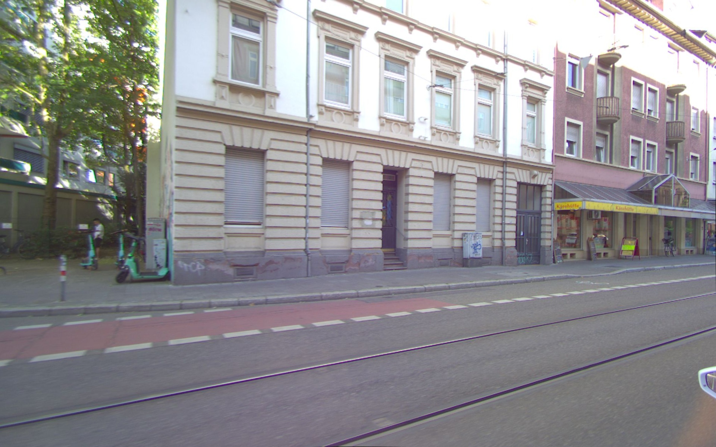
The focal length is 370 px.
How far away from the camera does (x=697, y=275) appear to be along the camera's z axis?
1278 centimetres

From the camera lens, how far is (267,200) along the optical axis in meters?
10.4

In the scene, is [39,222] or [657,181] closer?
[39,222]

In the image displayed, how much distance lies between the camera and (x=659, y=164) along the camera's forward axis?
23.1 meters

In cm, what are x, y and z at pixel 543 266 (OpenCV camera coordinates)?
(756, 160, 1513)

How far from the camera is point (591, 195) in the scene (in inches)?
660

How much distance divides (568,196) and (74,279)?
18.2m

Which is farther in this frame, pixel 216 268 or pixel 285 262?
pixel 285 262

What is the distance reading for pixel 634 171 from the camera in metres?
21.4

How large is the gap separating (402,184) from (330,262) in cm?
397

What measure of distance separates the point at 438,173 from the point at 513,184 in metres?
3.98

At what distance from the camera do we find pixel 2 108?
66.1 feet

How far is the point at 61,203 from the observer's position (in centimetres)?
2138

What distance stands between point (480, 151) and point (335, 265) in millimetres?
7444

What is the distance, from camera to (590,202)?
16262 mm

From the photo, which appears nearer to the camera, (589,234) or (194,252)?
(194,252)

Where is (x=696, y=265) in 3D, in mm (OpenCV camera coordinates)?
(15327, 1705, 16779)

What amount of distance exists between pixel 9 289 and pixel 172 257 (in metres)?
3.33

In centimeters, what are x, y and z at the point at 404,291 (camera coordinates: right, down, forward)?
(110, 159, 934)

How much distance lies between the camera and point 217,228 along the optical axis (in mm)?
9743

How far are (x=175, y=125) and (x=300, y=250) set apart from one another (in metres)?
4.56

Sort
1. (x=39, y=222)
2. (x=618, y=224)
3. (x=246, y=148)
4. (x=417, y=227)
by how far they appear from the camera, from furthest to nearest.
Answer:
(x=618, y=224)
(x=39, y=222)
(x=417, y=227)
(x=246, y=148)

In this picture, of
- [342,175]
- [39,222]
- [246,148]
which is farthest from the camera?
[39,222]
